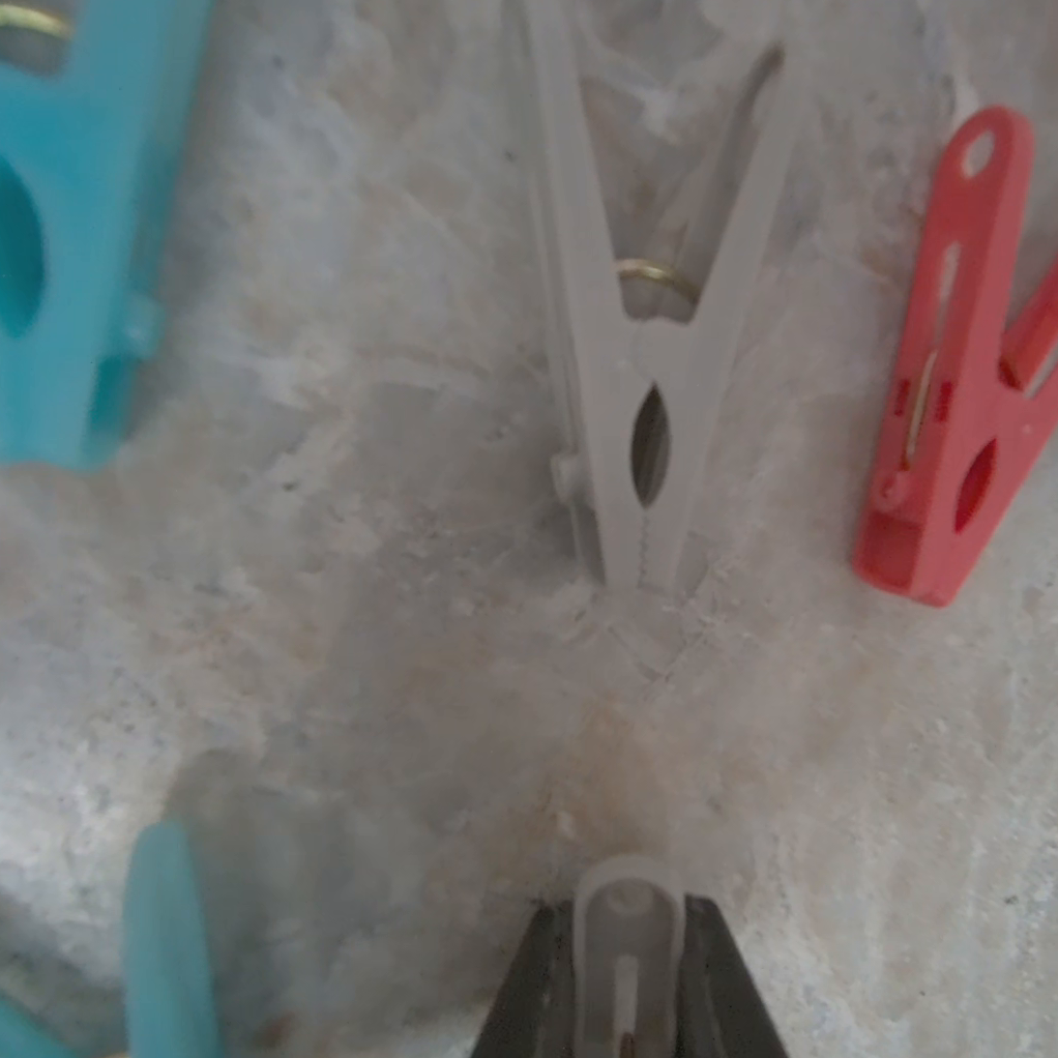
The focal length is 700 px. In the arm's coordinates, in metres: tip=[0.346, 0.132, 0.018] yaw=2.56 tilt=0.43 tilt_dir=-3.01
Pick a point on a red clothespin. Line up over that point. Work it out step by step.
Red clothespin: pixel (980, 394)
Going straight down, the gripper lands at: (627, 931)
Offset right in the picture ≈ 0.041 m
Offset up in the picture ≈ 0.068 m
Picture right, in the arm's axes = (cos(yaw), sin(yaw)) = (cos(2.56), sin(2.56)) = (-0.836, 0.549)
Picture up, in the arm's axes = (-sin(yaw), cos(yaw)) = (-0.549, -0.836)
Move = offset right × picture right + offset up × picture up = 0.041 × (-0.836, 0.549) + 0.068 × (-0.549, -0.836) = (-0.072, -0.034) m
Target = tip + move = (0.346, 0.132) + (-0.072, -0.034) = (0.274, 0.098) m
Distance to move = √((-0.072)² + (-0.034)²) = 0.080 m
Lined up before moving (within 0.02 m)? 0.080 ≥ 0.02, so no
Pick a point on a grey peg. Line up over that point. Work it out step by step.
Grey peg: pixel (643, 333)
Going straight down, the gripper lands at: (627, 931)
Offset right in the picture ≈ -0.002 m
Offset up in the picture ≈ 0.073 m
Picture right, in the arm's axes = (cos(yaw), sin(yaw)) = (cos(2.56), sin(2.56)) = (-0.836, 0.549)
Picture up, in the arm's axes = (-sin(yaw), cos(yaw)) = (-0.549, -0.836)
Move = offset right × picture right + offset up × picture up = -0.002 × (-0.836, 0.549) + 0.073 × (-0.549, -0.836) = (-0.038, -0.062) m
Target = tip + move = (0.346, 0.132) + (-0.038, -0.062) = (0.308, 0.070) m
Distance to move = √((-0.038)² + (-0.062)²) = 0.073 m
Lined up before moving (within 0.02 m)? 0.073 ≥ 0.02, so no
